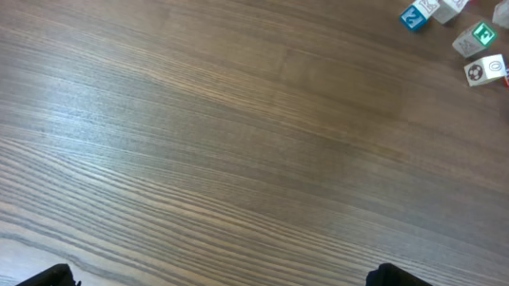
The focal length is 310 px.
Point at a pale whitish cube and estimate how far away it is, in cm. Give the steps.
Pixel: (486, 69)
Endpoints: (481, 58), (489, 82)
Span in pixels = √((489 - 481)² + (82 - 58)²) = 25 px
Physical span ≈ 3.5 cm
Distance from the camera = focal length · physical span / span in pixels = 310 · 3.5 / 25 = 43.4 cm
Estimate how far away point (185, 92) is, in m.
0.40
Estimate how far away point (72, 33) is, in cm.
38.8
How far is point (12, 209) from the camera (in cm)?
36.0
